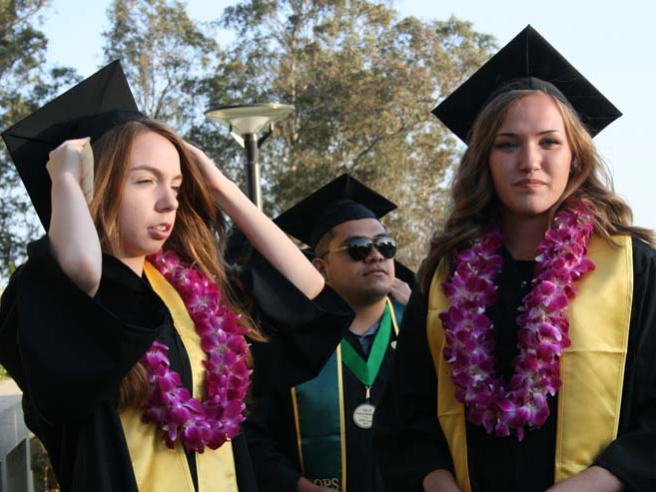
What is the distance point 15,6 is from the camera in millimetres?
32072

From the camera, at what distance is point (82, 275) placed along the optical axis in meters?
2.93

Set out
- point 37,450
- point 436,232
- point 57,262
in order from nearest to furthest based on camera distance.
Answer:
point 57,262 < point 436,232 < point 37,450

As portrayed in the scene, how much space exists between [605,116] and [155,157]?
1.53 meters

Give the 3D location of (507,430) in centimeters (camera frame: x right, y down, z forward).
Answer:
(52, 53, 296)

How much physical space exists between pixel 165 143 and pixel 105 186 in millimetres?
269

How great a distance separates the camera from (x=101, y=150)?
10.7ft

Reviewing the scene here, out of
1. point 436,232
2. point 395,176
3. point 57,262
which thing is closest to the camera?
point 57,262

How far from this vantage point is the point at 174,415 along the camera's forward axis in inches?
122

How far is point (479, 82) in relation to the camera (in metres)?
3.56

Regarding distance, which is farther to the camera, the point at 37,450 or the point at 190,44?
the point at 190,44

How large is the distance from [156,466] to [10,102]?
30049 mm

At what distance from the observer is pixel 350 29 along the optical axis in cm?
3225

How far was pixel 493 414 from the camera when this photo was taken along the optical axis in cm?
304

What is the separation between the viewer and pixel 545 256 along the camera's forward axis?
10.2ft

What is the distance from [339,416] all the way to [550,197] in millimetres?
1750

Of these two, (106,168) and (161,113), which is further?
(161,113)

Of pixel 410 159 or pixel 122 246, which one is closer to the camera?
pixel 122 246

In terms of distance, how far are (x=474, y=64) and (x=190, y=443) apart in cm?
2903

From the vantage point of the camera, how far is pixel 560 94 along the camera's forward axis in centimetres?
336

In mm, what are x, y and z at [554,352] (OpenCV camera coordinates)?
(654, 308, 2956)

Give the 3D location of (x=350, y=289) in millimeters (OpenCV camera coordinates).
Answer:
(109, 209, 4870)

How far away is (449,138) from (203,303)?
28112 mm
